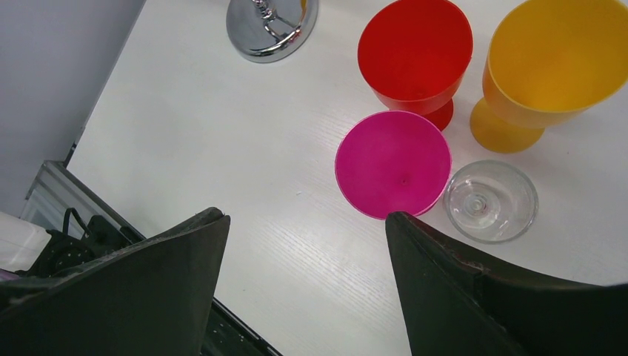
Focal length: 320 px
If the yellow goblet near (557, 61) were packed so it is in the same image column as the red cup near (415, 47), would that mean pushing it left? yes
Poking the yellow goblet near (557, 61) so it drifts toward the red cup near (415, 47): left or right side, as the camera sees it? right
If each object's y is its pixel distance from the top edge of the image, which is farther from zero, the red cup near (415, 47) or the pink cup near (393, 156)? the pink cup
